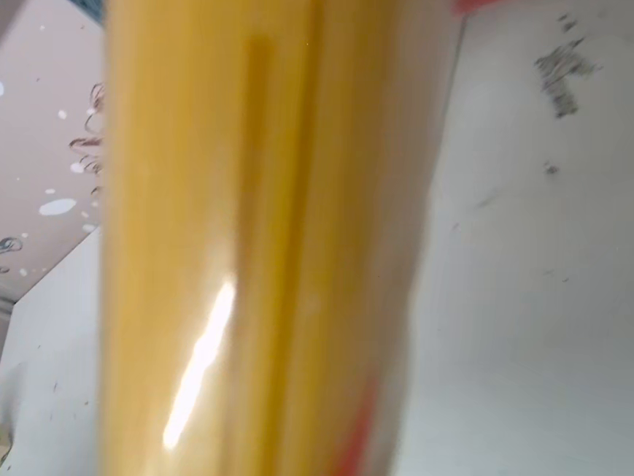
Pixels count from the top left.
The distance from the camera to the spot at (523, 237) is 0.29m.
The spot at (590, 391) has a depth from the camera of 0.24m.
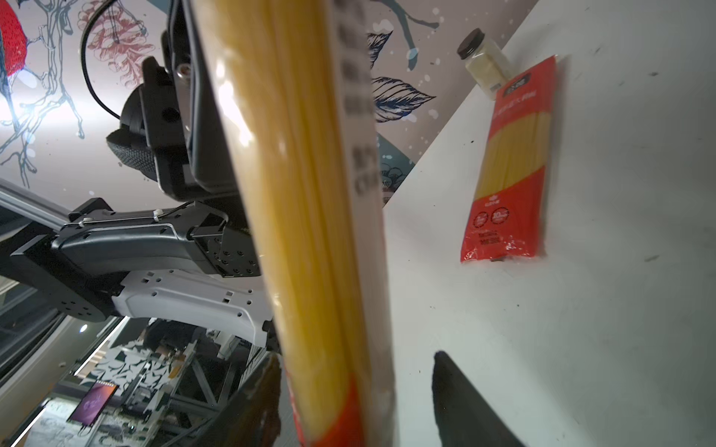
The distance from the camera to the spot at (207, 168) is 0.09m.
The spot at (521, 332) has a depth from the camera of 0.23m.
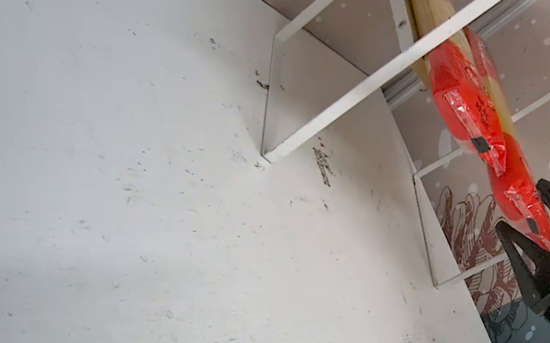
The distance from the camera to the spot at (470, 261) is 0.73m.
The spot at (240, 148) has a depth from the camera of 0.43m.
